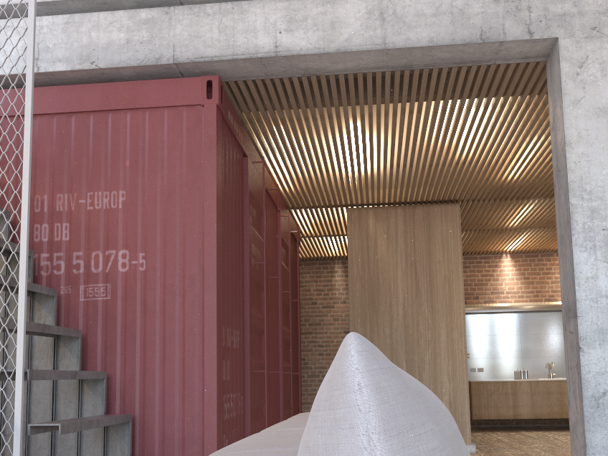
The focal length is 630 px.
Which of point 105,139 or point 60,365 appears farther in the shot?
point 105,139

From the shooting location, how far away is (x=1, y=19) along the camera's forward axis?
17.2ft

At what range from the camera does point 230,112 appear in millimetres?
5247

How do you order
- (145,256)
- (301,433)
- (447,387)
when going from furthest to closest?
(447,387)
(145,256)
(301,433)

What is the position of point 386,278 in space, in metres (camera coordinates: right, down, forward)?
(1.07, 0.66, 8.14)

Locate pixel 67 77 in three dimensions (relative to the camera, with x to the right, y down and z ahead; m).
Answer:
(-1.79, -1.12, 4.99)

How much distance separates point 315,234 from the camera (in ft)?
33.2

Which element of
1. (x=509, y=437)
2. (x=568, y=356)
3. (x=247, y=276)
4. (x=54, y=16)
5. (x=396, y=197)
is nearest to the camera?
(x=568, y=356)

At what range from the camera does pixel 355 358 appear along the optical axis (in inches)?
17.9

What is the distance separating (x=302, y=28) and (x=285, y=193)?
4.18 m

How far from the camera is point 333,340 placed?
39.2ft

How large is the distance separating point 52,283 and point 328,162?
3824 millimetres

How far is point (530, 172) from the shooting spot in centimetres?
739

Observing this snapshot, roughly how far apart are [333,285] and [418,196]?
14.5 ft

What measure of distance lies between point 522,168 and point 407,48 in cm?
319

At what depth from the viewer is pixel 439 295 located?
800 centimetres

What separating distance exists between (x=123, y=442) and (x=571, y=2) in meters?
4.32

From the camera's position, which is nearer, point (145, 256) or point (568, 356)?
point (568, 356)

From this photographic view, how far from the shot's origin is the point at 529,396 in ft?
33.7

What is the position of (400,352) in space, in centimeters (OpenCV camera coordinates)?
(123, 159, 789)

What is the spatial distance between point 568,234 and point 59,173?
3.68 m

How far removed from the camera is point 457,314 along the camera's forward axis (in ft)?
26.0
